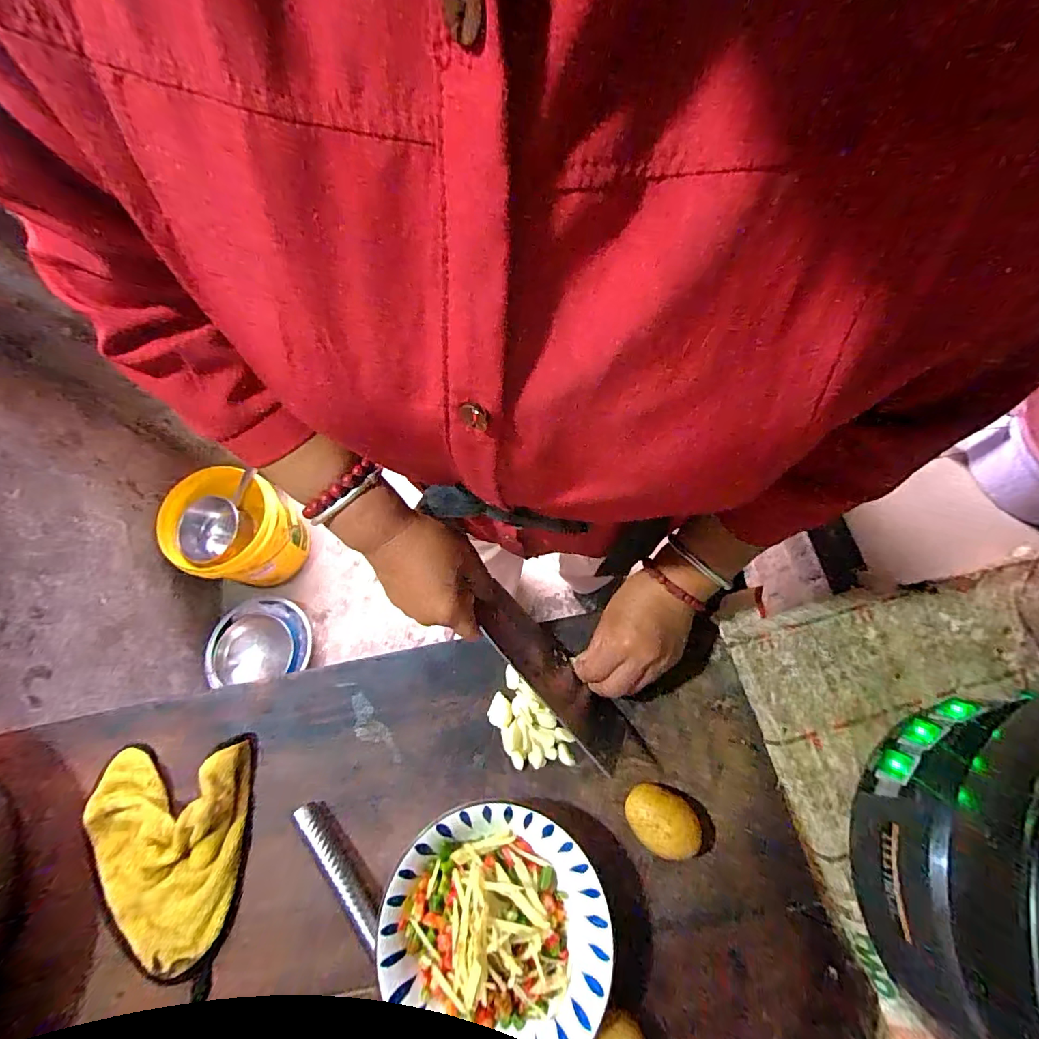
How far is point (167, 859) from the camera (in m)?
0.397
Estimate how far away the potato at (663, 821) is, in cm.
41.1
